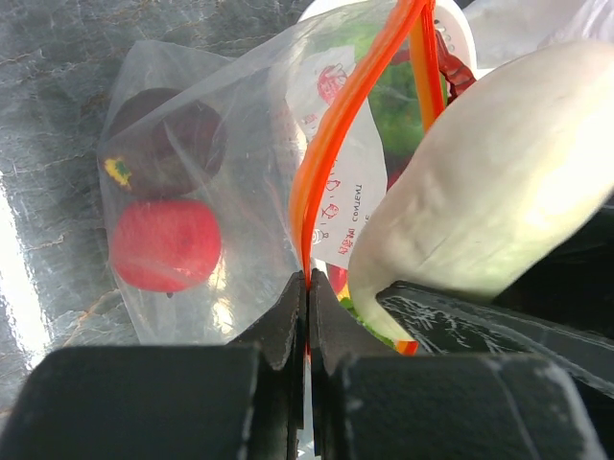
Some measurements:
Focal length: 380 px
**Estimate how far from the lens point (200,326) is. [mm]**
354

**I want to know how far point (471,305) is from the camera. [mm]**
121

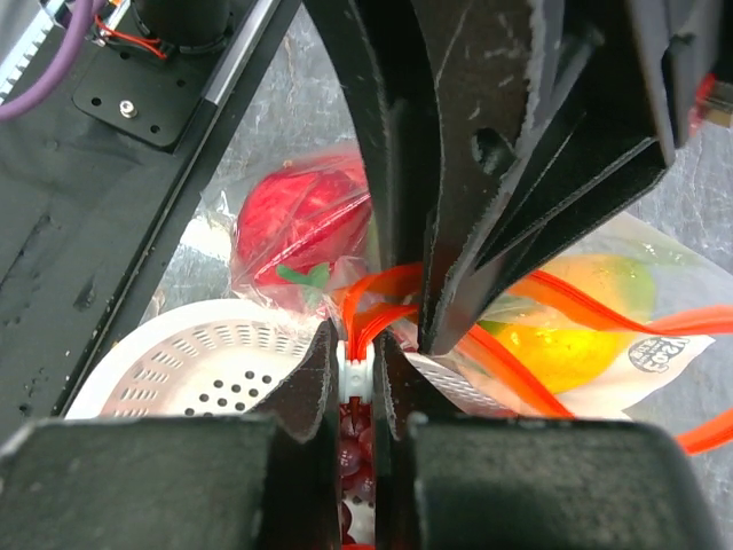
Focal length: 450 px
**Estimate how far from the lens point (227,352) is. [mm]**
289

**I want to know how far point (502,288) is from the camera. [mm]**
131

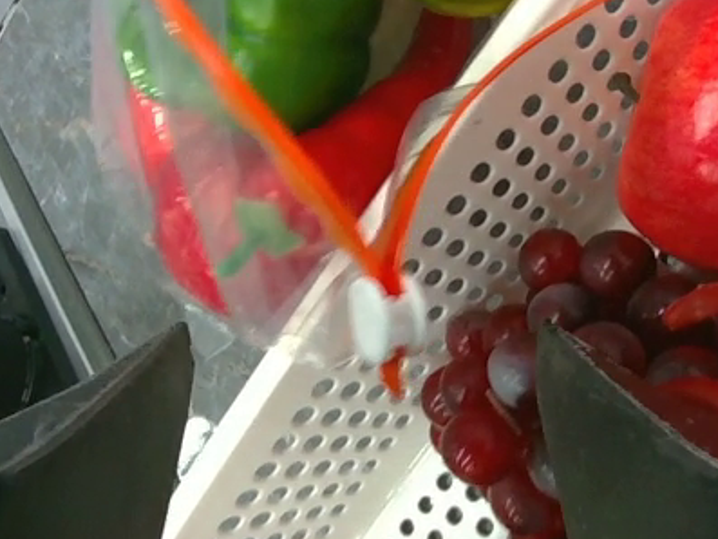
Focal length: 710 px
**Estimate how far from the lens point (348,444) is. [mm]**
244

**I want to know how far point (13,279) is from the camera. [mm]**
432

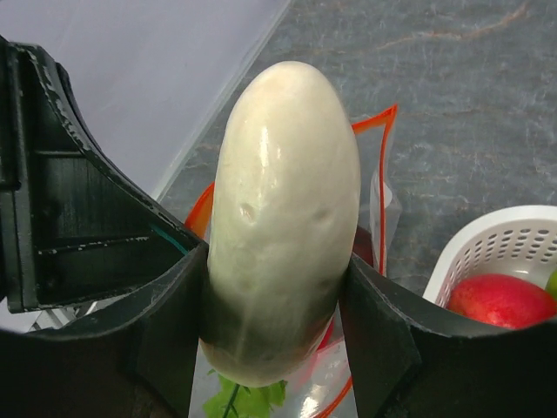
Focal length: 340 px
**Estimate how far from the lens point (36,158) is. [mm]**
128

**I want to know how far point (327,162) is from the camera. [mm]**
99

